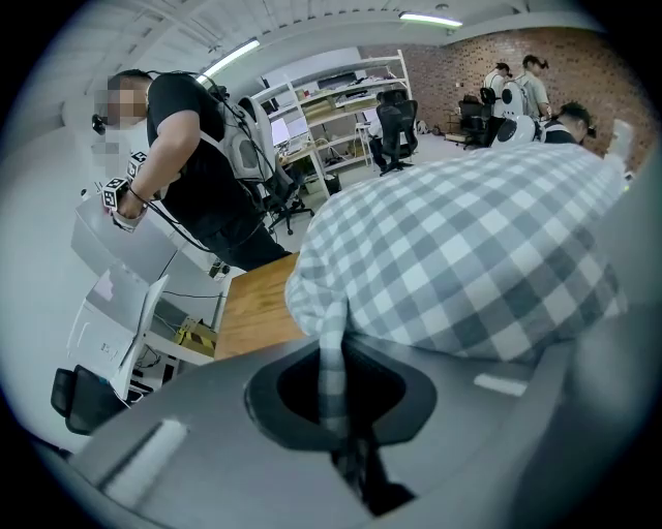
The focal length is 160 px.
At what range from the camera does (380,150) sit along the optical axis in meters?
2.01

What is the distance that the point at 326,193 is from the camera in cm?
194.8

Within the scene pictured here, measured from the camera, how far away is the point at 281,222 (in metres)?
1.86
